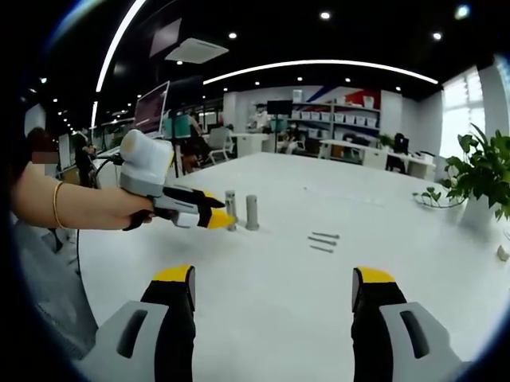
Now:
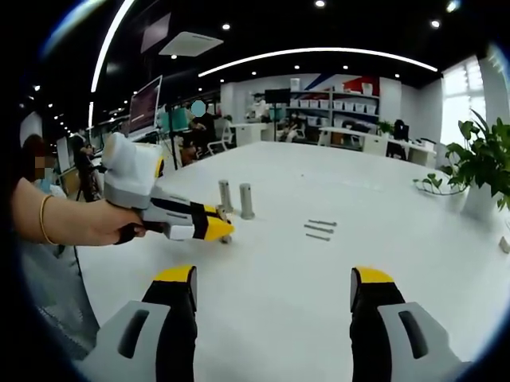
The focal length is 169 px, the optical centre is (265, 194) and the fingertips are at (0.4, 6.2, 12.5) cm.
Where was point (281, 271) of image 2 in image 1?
[286, 281]
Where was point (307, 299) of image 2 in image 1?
[310, 308]
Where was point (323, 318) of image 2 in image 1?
[324, 326]
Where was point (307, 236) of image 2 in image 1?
[311, 247]
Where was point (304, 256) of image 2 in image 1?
[308, 267]
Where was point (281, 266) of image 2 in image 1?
[286, 275]
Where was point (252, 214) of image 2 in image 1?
[257, 225]
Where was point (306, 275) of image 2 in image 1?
[310, 285]
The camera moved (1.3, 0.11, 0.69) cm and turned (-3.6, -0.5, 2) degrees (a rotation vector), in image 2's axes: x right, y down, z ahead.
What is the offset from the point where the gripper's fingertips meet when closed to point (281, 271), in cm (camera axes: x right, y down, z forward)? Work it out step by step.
Match in image 1: (286, 281)
Lens distortion: small
Corrected for the turn = (286, 281) rotated by (3.6, 0.5, -2) degrees = (290, 267)
Shift in x = 290 − 281 = 9 px, too small to triangulate
Estimated depth ≈ 19.8 cm
Right of the camera ≈ 2.0 cm
Down from the camera ≈ 9.8 cm
Offset = (right, down, depth) − fingertips = (2.0, 9.8, 19.8) − (0.4, 6.2, 12.5) = (1.6, 3.6, 7.3) cm
If I closed now, would that point be between the fingertips? no
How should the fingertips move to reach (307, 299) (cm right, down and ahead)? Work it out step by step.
Match in image 1: (310, 308)
Lens distortion: too large to triangulate
Estimated depth ≈ 15.8 cm
Right of the camera ≈ 4.6 cm
Down from the camera ≈ 11.7 cm
Offset = (right, down, depth) − fingertips = (4.6, 11.7, 15.8) − (0.4, 6.2, 12.5) = (4.2, 5.5, 3.3) cm
If I closed now, would that point be between the fingertips? no
